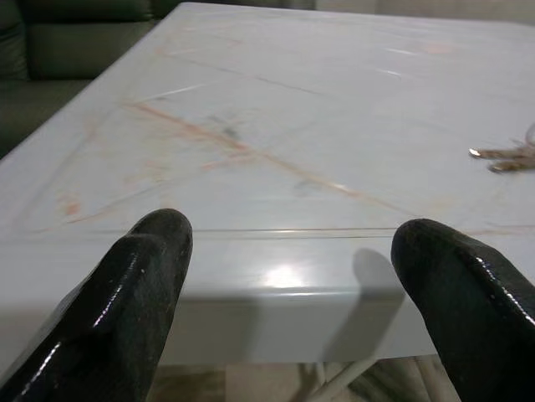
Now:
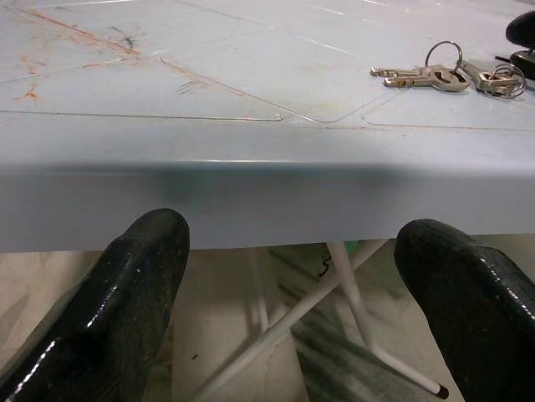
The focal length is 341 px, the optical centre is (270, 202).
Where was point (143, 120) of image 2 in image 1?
[274, 235]
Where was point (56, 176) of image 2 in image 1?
[208, 308]
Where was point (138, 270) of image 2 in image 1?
on the gripper
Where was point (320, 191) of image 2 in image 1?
hidden
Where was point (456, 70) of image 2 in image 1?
out of view
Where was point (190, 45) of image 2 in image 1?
[287, 133]
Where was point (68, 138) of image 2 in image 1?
[212, 263]
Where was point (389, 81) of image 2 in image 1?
[496, 167]
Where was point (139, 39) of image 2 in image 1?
[238, 130]
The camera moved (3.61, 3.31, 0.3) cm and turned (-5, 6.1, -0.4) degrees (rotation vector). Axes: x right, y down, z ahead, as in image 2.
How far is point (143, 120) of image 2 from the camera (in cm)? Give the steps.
Same point in image 1: (274, 235)
Lens distortion: small
Corrected for the turn = (274, 235) rotated by (5, -6.1, 0.4) degrees = (238, 205)
Shift in x = 238 − 143 = 95 px
Pixels from centre = 238 − 270 = -32 px
Depth = (focal length × move right − pixels from centre × move ahead) ÷ shift = (341 × 3.61 − (-32) × 0.3) ÷ 95 = (1231.01 − (-9.6)) ÷ 95 = 1240.61 ÷ 95 = 13.1 cm
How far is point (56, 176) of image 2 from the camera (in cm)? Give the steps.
Same point in image 1: (208, 308)
Lens distortion: small
Corrected for the turn = (208, 308) rotated by (5, -6.1, 0.4) degrees = (171, 278)
Shift in x = 171 − 56 = 115 px
Pixels from centre = 171 − 270 = -99 px
Depth = (focal length × move right − pixels from centre × move ahead) ÷ shift = (341 × 3.61 − (-99) × 0.3) ÷ 115 = (1231.01 − (-29.7)) ÷ 115 = 1260.71 ÷ 115 = 11.0 cm
